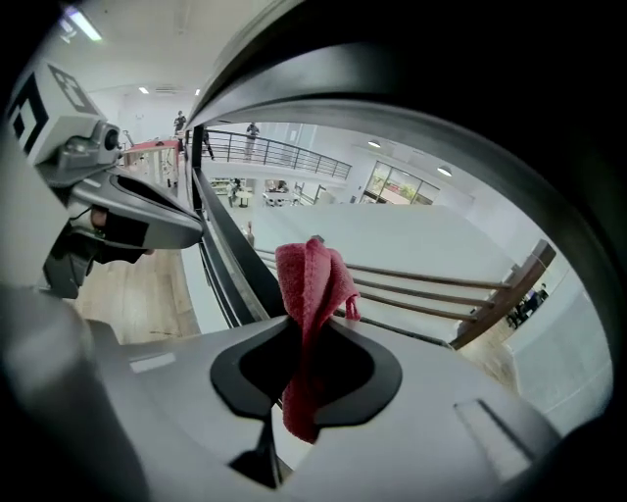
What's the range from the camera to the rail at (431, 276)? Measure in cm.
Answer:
102.6
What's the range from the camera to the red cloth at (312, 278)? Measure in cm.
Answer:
9.9
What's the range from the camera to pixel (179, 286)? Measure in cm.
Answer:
71.4
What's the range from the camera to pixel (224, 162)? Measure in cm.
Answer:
315.3
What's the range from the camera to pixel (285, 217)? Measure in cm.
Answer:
235.1
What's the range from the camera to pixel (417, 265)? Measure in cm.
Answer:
110.9
